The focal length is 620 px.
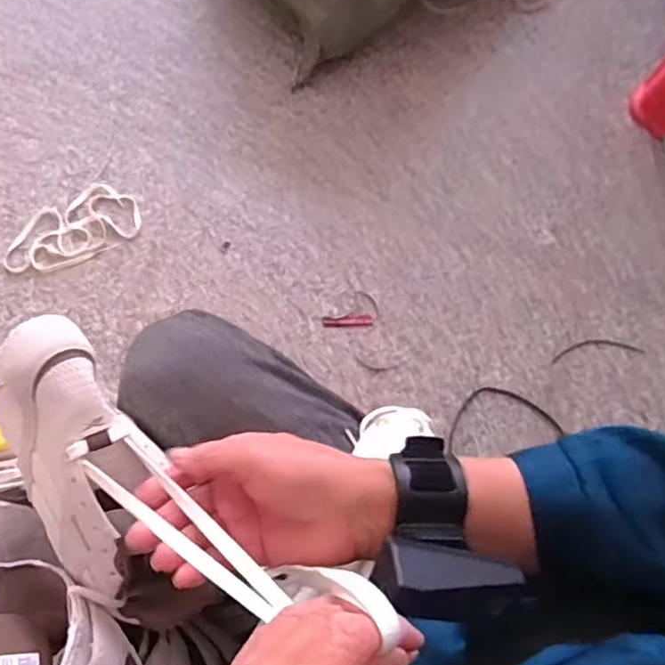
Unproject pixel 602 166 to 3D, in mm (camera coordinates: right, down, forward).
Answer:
(390, -233, 1091)

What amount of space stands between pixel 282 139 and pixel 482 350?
448 millimetres

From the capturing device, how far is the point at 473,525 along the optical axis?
34.4 centimetres

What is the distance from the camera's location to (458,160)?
1059 millimetres

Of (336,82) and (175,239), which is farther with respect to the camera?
(336,82)

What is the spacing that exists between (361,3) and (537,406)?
63.3 centimetres

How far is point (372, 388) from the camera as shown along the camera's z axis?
35.93 inches

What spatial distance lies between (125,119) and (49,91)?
0.452 ft

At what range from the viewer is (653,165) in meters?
1.103

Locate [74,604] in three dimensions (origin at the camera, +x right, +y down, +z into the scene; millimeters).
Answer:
(-165, 174, 349)

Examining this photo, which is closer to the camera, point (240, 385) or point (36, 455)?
point (36, 455)

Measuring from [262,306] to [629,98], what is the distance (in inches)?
26.21

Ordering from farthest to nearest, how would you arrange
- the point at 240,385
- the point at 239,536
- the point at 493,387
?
the point at 493,387 → the point at 240,385 → the point at 239,536

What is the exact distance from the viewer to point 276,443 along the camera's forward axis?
33.9 cm

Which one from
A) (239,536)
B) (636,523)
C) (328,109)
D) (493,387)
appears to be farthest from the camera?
(328,109)

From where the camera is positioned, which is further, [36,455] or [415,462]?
[36,455]

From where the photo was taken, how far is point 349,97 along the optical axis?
1074mm

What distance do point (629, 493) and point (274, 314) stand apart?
2.179 feet

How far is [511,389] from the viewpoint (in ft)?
3.098

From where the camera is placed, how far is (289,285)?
949 millimetres

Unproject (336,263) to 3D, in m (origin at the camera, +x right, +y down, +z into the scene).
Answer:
(-0.005, -0.095, 0.972)

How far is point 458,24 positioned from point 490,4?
0.237ft

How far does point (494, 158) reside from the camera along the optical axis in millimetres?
1064
